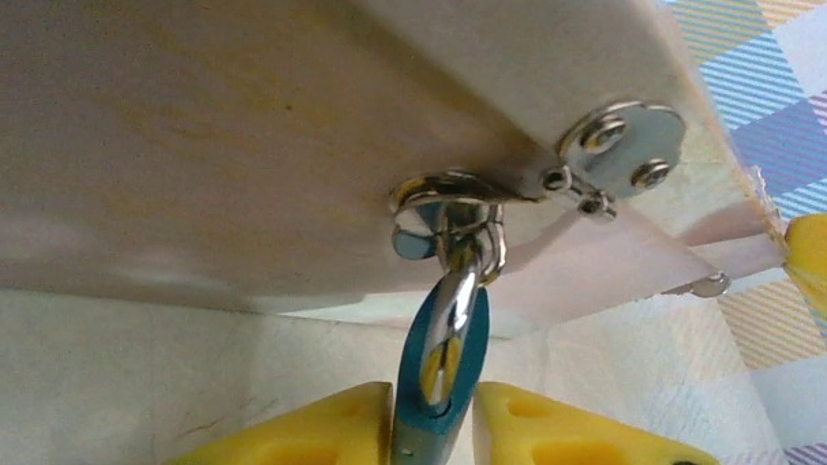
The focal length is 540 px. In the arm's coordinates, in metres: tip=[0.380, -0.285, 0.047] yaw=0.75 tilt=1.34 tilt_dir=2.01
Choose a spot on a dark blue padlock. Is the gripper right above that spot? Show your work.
Dark blue padlock: pixel (434, 424)
Where the gripper would land: (324, 443)
Offset right in the image: about -0.014 m (measured parallel to the ground, though from here the point appears right of the landing spot)
Offset up in the image: about -0.009 m (measured parallel to the ground, though from here the point appears above the landing spot)
Image right, in the arm's axes = (cos(yaw), sin(yaw)) = (cos(0.75), sin(0.75)) = (0.732, 0.682)
Image up, in the arm's axes = (-sin(yaw), cos(yaw)) = (-0.682, 0.732)
Move = offset right * image right + offset up * image up = -0.014 * (0.732, 0.682) + (-0.009) * (-0.682, 0.732) = (-0.004, -0.016) m
Goal = tip + move = (0.380, -0.285) + (-0.004, -0.016) = (0.376, -0.301) m
Length of the move = sqrt((-0.004)^2 + (-0.016)^2) = 0.016 m
Lined up (within 0.02 m)? 0.016 < 0.02, so yes
